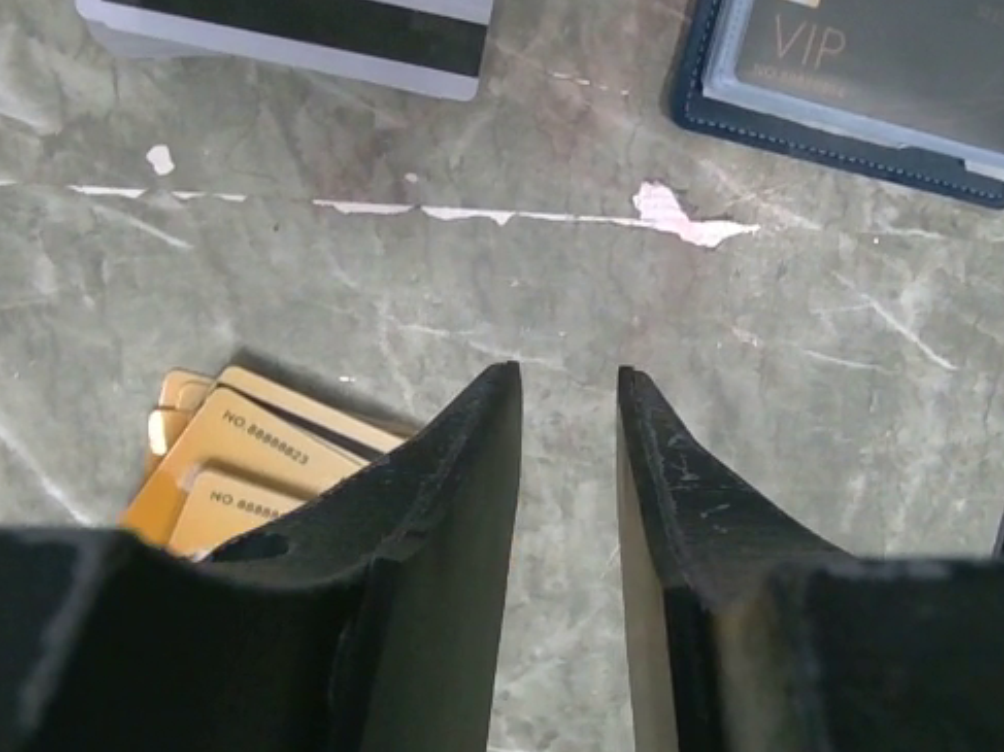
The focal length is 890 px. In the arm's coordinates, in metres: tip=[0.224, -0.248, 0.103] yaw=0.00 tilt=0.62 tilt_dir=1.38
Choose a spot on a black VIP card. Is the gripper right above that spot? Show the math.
Black VIP card: pixel (918, 1)
Spot straight below the gripper: (536, 253)
Offset right in the image ≈ 0.095 m
Offset up in the image ≈ 0.066 m
Image right, in the arm's axes = (cos(yaw), sin(yaw)) = (cos(0.00), sin(0.00)) = (1.000, 0.000)
Image up, in the arm's axes = (-sin(yaw), cos(yaw)) = (0.000, 1.000)
Move = offset right · image right + offset up · image up = 0.095 · (1.000, 0.000) + 0.066 · (0.000, 1.000) = (0.095, 0.066) m
New position = tip + move = (0.224, -0.248) + (0.095, 0.066) = (0.319, -0.182) m
Length of the move = √(0.095² + 0.066²) = 0.116 m
Lined up (within 0.02 m)? 0.116 ≥ 0.02, so no
